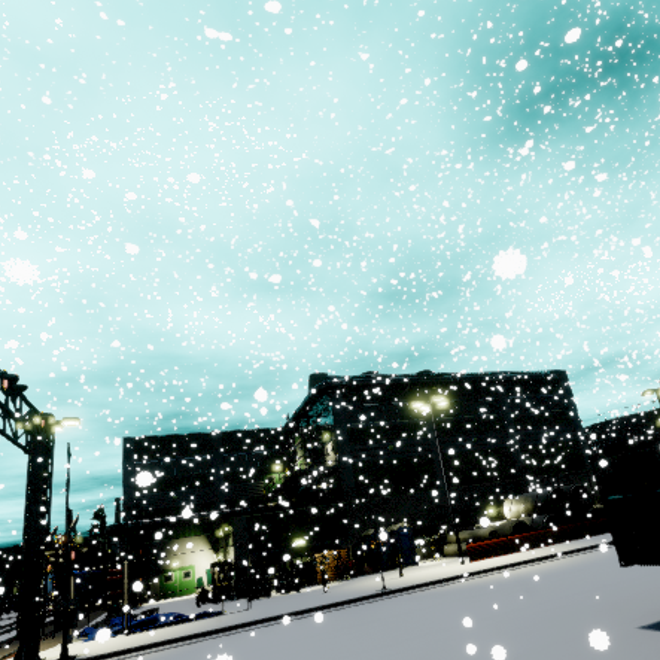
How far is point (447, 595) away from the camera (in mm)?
17250

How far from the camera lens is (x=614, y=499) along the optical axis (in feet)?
30.9

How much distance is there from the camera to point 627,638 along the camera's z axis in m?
8.10

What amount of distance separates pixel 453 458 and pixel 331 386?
39.9 feet

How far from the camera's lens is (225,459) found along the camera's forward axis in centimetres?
4918

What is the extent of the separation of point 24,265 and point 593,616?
13.0m

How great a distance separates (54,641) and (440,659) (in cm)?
2329

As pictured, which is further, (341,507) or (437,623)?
(341,507)

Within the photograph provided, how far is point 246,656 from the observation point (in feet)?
42.8

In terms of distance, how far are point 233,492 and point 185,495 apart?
14.5ft

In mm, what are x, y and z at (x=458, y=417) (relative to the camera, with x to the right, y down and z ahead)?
(11330, 7926, 40057)

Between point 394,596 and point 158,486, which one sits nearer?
point 394,596

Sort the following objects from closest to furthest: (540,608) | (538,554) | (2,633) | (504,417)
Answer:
(540,608) → (538,554) → (2,633) → (504,417)

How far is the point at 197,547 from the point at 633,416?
5554cm

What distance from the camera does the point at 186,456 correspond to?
4827cm

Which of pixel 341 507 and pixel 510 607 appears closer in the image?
pixel 510 607

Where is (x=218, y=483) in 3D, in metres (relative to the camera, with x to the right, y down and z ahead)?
(-10.87, 15.66, 47.62)

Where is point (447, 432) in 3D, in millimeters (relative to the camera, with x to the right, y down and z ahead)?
(10189, 9027, 39151)

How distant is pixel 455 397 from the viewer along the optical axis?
40.9m

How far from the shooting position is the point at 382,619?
14.8 meters

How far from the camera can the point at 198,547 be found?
44825 millimetres

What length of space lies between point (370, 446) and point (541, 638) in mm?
27744

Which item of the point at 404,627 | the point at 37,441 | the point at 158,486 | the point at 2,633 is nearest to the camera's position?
the point at 404,627
